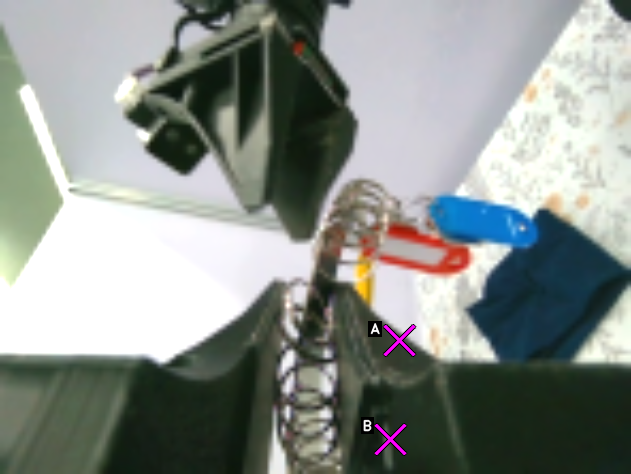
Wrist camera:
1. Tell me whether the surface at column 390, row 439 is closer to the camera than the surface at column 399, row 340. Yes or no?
yes
